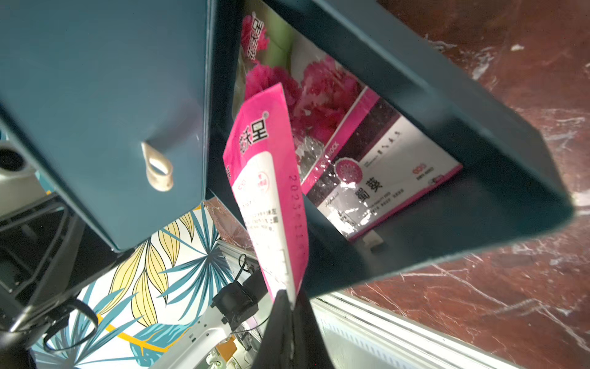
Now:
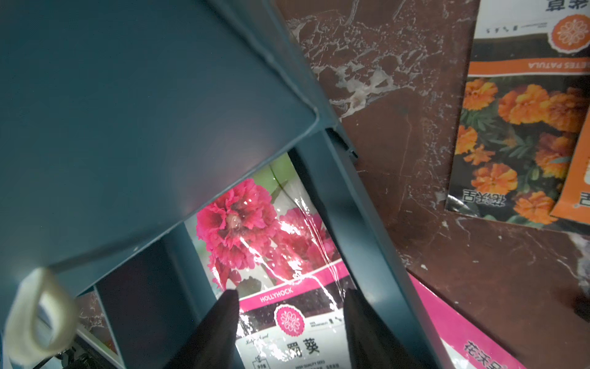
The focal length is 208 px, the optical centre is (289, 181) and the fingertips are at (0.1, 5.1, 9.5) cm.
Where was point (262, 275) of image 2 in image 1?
[311, 145]
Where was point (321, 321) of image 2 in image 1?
[372, 157]
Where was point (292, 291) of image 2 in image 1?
[338, 144]
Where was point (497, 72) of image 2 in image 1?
out of view
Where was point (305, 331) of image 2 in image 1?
[364, 174]
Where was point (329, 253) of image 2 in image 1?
[354, 87]
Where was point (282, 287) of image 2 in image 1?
[329, 144]
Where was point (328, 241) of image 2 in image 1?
[348, 76]
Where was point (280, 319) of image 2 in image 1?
[341, 175]
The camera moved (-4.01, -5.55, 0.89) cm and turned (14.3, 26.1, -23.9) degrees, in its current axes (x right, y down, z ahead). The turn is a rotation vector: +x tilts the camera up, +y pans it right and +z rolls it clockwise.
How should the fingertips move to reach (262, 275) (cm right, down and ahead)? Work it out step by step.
In image 1: (311, 145)
Lens distortion: small, but non-square pixels can throw off triangulation
Depth by eye ≈ 15.6 cm
Right of the camera ≈ -2.1 cm
Down from the camera ≈ 6.6 cm
From the fingertips = (right, down, depth) − fingertips = (-2.1, 6.6, 15.6) − (0.1, 5.1, 9.5) = (-2.2, 1.5, 6.1) cm
Would closing now pinch that exact spot? no
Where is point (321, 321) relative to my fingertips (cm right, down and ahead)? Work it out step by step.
In image 1: (372, 157)
Lens distortion: small, but non-square pixels can throw off triangulation
Depth by eye ≈ 14.3 cm
Right of the camera ≈ 2.2 cm
Down from the camera ≈ 9.0 cm
From the fingertips = (right, down, depth) − fingertips = (2.2, 9.0, 14.3) − (0.1, 5.1, 9.5) = (2.1, 3.9, 4.8) cm
Would closing now pinch that exact spot? no
